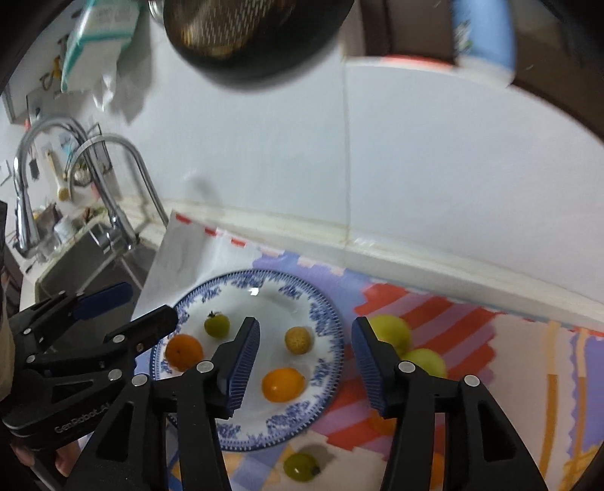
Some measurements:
- Am I right that the speckled yellow-brown round fruit at (x=298, y=340) is wider than 5.5 cm?
(A) No
(B) Yes
- A
- The blue-and-white patterned porcelain plate or the speckled yellow-brown round fruit at (x=298, y=340), farther from camera?
(A) the blue-and-white patterned porcelain plate
(B) the speckled yellow-brown round fruit
- A
